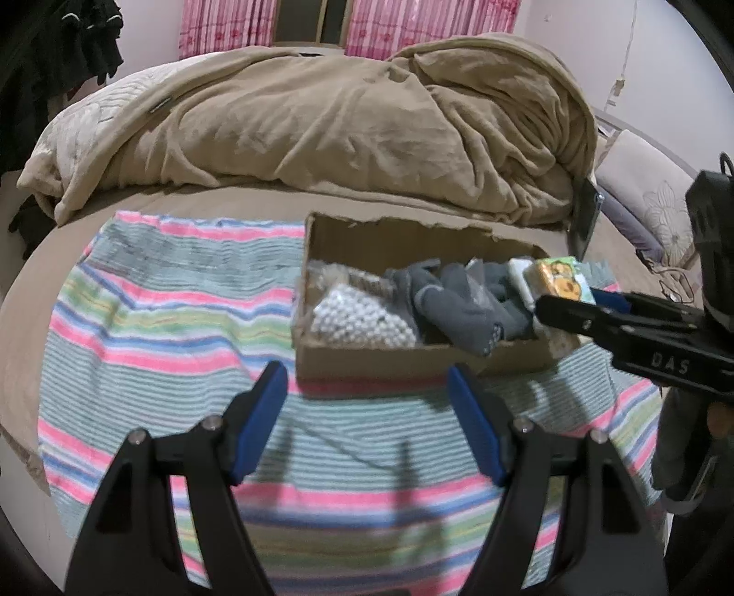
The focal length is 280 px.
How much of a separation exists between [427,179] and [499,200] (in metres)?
0.155

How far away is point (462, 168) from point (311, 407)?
432 millimetres

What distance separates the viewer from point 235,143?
354 millimetres

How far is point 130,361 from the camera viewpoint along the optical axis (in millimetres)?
173

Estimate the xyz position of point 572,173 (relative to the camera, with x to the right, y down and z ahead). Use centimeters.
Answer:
(50.9, -30.4, 50.4)

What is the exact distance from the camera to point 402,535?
137 millimetres

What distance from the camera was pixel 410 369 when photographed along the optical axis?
0.191m

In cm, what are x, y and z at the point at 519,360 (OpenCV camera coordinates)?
(12.7, 5.3, 20.4)

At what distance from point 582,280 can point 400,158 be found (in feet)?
1.133

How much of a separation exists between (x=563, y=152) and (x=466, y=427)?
0.670 metres

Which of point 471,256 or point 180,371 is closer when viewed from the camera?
point 180,371

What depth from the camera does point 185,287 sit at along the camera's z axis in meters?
0.245

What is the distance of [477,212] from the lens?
1.616 feet

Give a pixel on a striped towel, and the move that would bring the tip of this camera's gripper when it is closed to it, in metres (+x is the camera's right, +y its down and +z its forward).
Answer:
(152,322), offset (-0.197, -0.011, 0.076)

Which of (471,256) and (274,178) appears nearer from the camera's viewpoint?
(471,256)

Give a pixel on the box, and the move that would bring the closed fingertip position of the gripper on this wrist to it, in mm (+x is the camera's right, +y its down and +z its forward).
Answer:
(413, 363), offset (32, 9, 51)

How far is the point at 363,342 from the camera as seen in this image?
165 millimetres

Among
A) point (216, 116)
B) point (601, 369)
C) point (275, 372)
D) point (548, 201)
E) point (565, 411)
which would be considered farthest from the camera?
point (548, 201)

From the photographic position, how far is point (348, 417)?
0.612 ft
